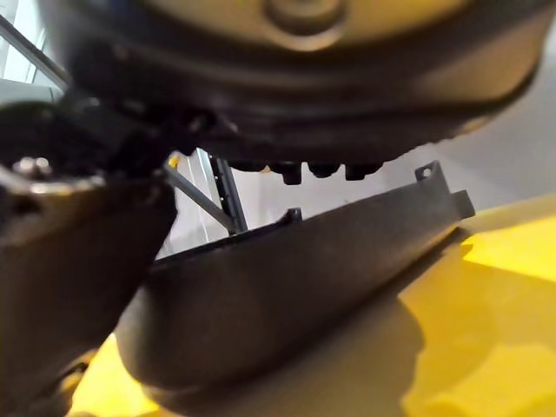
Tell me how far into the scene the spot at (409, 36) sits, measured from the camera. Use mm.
Maybe 42 mm.
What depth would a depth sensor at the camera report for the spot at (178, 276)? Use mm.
Estimated at 63 mm.
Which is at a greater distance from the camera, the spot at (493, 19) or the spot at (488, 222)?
It would be the spot at (488, 222).
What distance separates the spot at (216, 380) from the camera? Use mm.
Estimated at 67 mm.
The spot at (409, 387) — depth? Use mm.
52 mm or so.
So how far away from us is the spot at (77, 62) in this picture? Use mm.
Roughly 44 mm from the viewpoint.
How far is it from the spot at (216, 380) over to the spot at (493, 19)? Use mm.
Somewhere around 94 mm.
